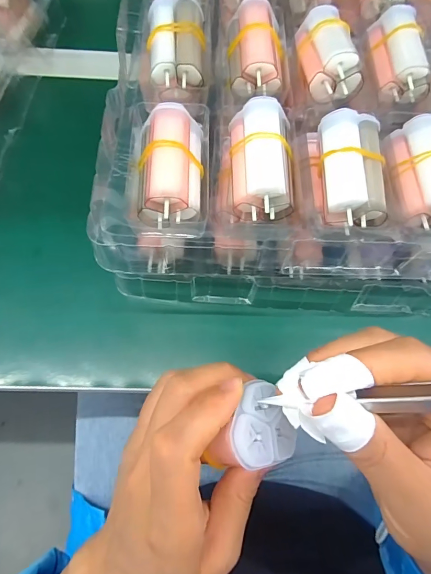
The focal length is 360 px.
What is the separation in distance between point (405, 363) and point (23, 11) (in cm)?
45.4

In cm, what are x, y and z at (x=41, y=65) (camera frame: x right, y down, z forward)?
(-16.9, -21.6, 34.3)

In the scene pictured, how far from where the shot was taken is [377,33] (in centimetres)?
25.7

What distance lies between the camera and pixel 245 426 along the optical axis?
0.508ft

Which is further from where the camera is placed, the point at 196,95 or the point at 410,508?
the point at 196,95

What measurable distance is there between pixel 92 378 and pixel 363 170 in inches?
8.52

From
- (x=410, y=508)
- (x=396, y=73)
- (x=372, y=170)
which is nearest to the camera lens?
(x=410, y=508)

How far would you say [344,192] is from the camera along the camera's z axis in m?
0.199

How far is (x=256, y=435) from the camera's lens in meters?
0.156

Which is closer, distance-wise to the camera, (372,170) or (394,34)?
(372,170)

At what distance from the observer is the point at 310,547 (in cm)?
23.9

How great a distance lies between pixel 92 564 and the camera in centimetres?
18.7

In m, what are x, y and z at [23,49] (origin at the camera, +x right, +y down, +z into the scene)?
(-0.182, -0.225, 0.333)

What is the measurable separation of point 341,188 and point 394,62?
0.114 m

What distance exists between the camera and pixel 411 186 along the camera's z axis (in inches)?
8.23

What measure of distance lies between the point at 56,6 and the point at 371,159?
380 millimetres

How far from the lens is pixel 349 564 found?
23.0 centimetres

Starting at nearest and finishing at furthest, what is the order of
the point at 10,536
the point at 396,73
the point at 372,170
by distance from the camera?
1. the point at 372,170
2. the point at 396,73
3. the point at 10,536

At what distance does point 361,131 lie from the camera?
206 millimetres

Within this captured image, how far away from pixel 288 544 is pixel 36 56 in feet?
1.515

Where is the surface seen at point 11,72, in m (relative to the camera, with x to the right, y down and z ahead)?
(-0.185, -0.195, 0.320)

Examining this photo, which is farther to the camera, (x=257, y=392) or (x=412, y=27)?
(x=412, y=27)

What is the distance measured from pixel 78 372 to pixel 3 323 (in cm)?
7.0
